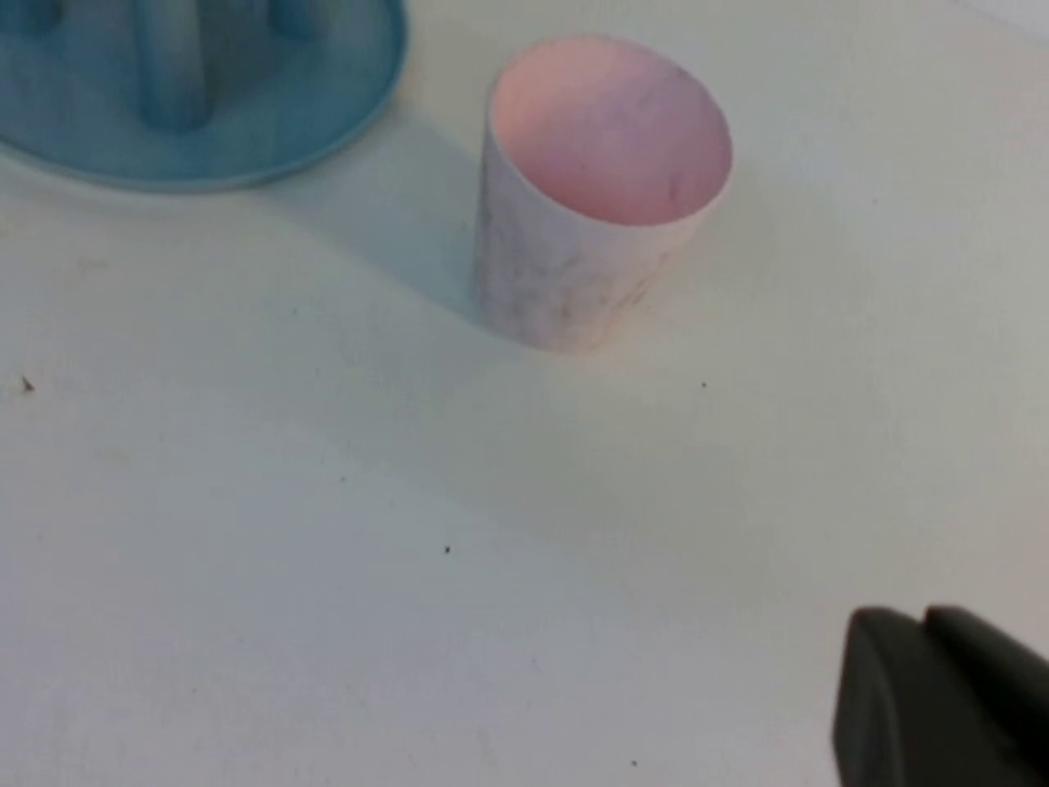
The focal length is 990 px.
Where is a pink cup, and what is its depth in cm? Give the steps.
Location: (607, 164)
Edges: (587, 348), (620, 41)
Apparent size = √((620 - 587)² + (348 - 41)²) = 309 px
Physical size ≈ 10.2 cm
Depth = focal length × physical size / apparent size = 990 × 10.2 / 309 = 32.7 cm
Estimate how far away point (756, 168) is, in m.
0.432
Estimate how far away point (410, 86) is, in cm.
41.0
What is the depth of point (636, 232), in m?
0.284
